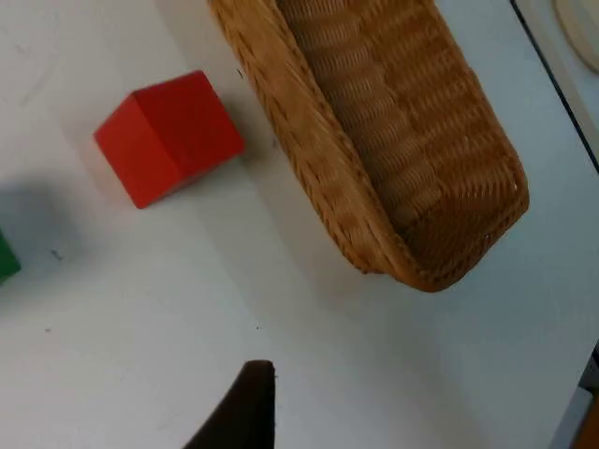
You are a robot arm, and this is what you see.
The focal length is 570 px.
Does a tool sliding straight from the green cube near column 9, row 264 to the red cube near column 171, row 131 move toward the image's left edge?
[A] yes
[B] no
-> B
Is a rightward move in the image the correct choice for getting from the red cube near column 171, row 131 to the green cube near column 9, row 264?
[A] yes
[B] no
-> B
